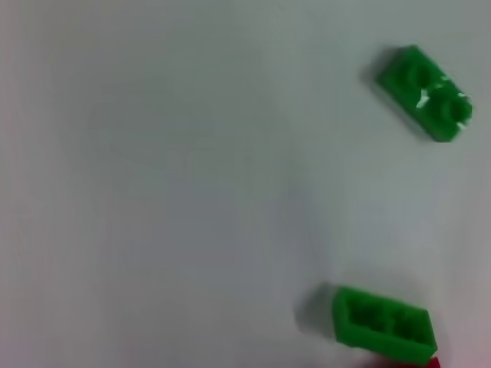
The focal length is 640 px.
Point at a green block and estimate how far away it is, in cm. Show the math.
Position in the image: (412, 77)
Edges: (393, 60), (462, 129)
Span in the image = sqrt((462 - 393)^2 + (129 - 60)^2) = 98 px
Actual span: about 3.3 cm
Distance from the camera = focal length * actual span / span in the image = 640 * 3.3 / 98 = 21.6 cm
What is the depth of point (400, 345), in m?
0.204
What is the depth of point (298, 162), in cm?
21.3
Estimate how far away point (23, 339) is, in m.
0.200
